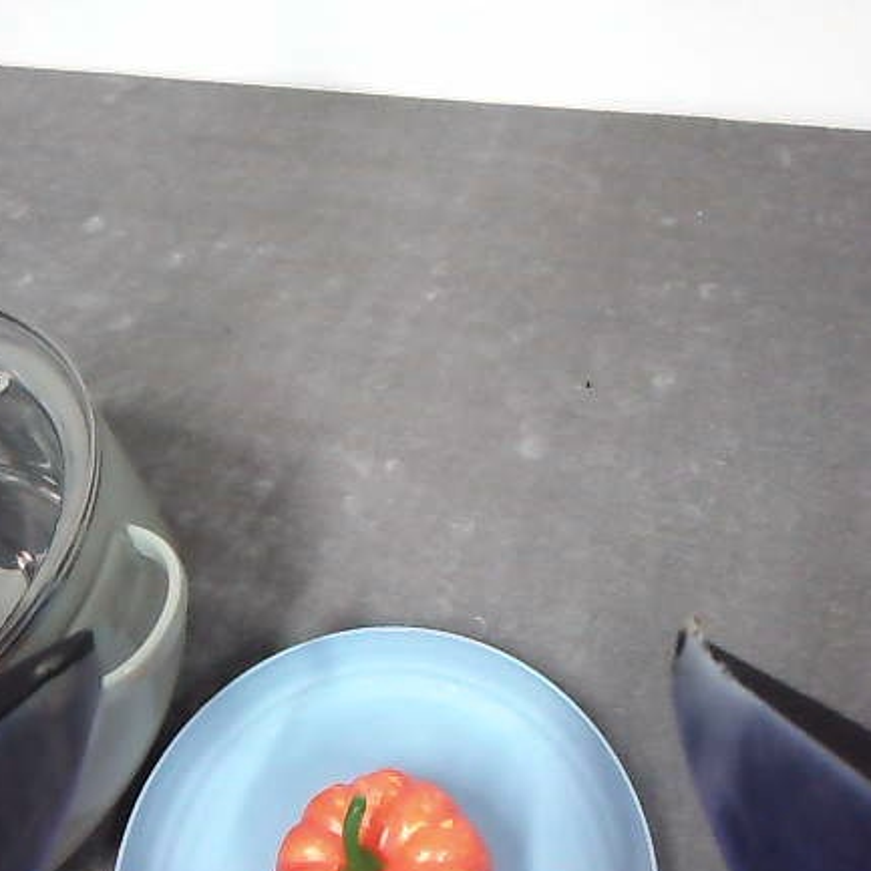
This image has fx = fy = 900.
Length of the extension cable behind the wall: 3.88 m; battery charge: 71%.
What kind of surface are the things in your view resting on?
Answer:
A dark grey, mottled flat surface
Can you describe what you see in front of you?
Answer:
I see a blue plate holding an orange-red, pumpkin-like vegetable with a green stem, next to a pale green pot with a clear lid, on a dark grey surface.
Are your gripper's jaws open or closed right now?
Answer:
Open
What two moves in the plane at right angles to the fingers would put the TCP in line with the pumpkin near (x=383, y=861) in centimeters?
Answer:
left by 0.1 / down by 15.9
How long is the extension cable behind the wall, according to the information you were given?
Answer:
The extension cable behind the wall is 3.88 m long.
